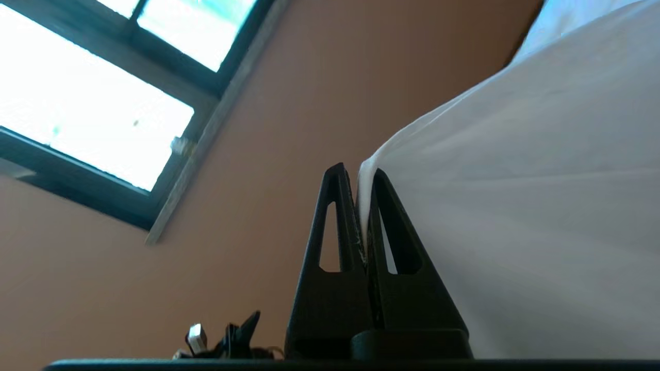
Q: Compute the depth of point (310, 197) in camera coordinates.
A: 1.42m
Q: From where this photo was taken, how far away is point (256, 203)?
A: 1.37m
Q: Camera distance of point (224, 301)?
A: 1.39m
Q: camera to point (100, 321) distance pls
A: 1.27m
